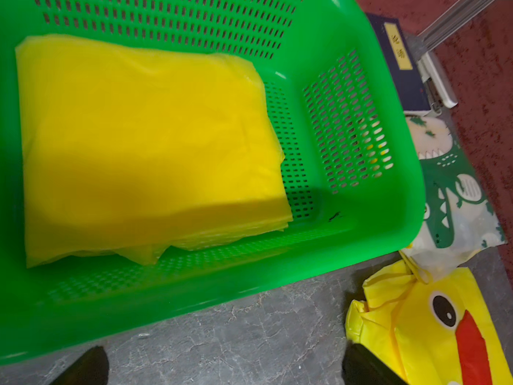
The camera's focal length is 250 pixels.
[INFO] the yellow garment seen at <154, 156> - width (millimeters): 230
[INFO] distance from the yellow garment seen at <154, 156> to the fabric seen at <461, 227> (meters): 0.42
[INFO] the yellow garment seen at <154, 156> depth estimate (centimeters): 21
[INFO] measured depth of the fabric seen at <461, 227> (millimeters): 348
